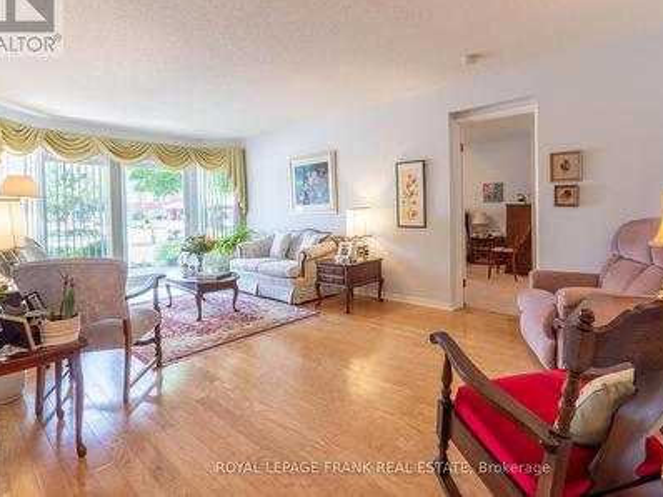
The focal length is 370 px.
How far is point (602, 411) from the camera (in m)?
0.961
